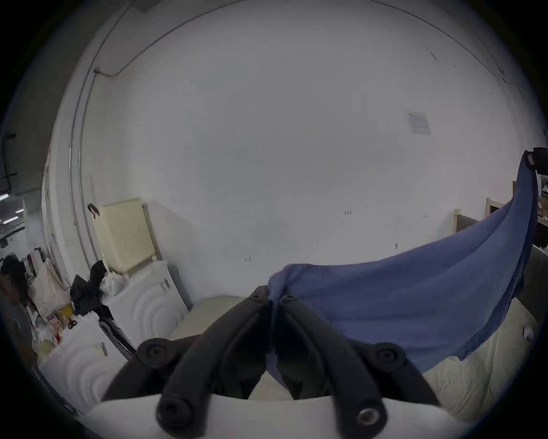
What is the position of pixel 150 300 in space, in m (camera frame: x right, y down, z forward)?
(-0.764, 0.499, 0.731)

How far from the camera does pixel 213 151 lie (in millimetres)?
889

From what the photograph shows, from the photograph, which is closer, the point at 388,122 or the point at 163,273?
the point at 388,122

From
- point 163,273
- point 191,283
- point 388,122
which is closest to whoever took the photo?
point 388,122

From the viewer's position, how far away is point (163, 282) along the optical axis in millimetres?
885

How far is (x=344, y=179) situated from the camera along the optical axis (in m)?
0.83

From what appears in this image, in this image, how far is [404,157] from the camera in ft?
2.42

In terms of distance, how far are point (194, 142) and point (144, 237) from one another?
30.35 inches

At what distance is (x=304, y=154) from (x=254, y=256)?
0.67m

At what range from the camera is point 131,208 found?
0.85m

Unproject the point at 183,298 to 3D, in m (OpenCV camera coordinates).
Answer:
(-0.795, 0.689, 1.179)

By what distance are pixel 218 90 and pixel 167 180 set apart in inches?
28.10

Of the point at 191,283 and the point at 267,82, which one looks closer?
the point at 267,82

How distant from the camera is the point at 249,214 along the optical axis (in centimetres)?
94.6

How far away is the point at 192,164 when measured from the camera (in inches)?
36.39

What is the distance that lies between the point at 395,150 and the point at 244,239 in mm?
1084

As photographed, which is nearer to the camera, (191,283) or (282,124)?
(282,124)

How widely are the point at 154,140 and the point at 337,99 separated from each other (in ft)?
4.23

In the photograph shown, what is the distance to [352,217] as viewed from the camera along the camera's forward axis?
0.87 meters

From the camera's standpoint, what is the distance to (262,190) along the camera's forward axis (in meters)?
0.91

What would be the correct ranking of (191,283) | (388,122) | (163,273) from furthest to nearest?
(191,283) → (163,273) → (388,122)

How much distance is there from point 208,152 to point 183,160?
20.3 cm

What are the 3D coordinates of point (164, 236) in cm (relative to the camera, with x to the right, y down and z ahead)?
(-85.1, 12.7, 107.3)
